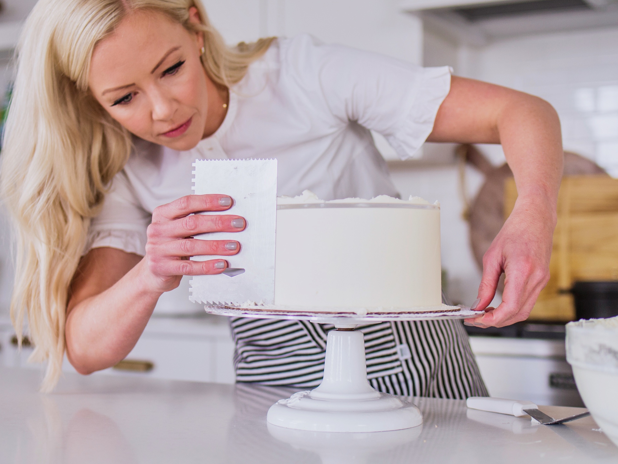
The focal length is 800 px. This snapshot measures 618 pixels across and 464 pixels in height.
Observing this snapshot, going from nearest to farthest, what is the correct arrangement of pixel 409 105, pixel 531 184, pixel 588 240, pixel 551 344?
pixel 531 184, pixel 409 105, pixel 551 344, pixel 588 240

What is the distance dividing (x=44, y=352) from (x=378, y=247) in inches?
23.3

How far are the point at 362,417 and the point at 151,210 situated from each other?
2.18ft

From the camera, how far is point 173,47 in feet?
3.70

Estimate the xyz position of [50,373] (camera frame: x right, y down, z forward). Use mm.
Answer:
(-337, 184, 1039)

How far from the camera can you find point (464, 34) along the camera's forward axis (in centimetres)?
250

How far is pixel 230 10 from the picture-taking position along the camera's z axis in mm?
2622

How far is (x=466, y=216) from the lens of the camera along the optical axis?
2.62 meters

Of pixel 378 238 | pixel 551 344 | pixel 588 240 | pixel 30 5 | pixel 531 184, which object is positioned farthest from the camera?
pixel 30 5

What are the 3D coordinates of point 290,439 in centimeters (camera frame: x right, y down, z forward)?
(-2, 19, 74)

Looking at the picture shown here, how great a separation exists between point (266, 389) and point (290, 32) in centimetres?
164

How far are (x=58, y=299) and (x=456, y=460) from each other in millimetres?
683

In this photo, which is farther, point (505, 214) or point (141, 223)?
point (505, 214)

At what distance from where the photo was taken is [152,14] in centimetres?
113

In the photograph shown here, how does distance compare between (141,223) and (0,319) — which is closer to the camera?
(141,223)

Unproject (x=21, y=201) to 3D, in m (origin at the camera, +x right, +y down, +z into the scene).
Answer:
(-0.42, -0.04, 1.19)

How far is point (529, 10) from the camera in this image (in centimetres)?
230

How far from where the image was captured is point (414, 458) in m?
0.67

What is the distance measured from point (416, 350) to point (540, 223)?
1.13 feet

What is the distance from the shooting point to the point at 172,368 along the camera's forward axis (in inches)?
95.2

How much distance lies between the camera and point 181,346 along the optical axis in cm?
240

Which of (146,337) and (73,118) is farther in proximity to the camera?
(146,337)

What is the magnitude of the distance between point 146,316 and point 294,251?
319 mm
